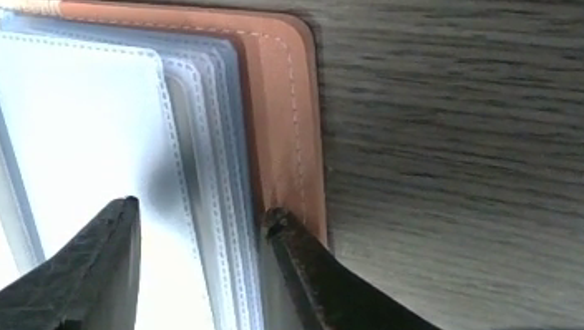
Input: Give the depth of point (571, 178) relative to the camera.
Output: 11.7 cm
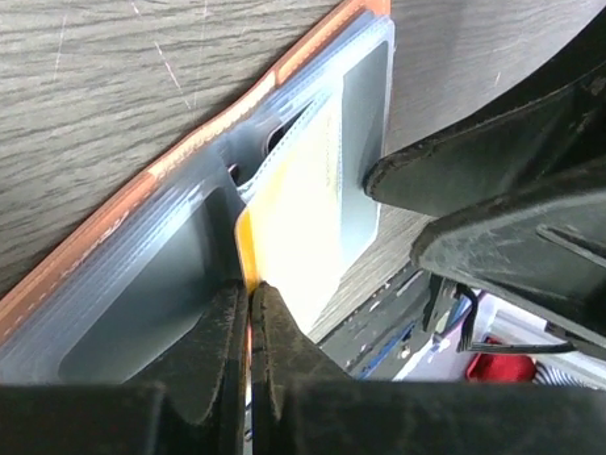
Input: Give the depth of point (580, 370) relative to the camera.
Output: 74.6 cm
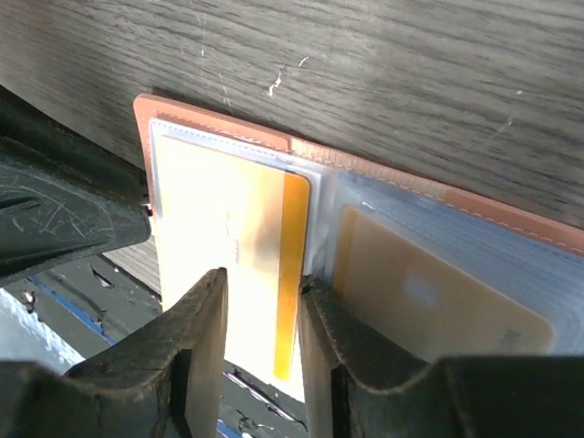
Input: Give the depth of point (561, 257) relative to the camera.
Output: 10.4 cm
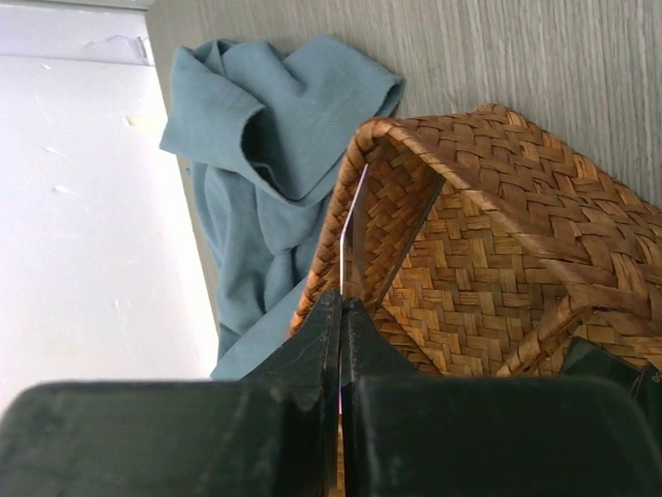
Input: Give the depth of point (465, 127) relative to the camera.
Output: 16.6 cm
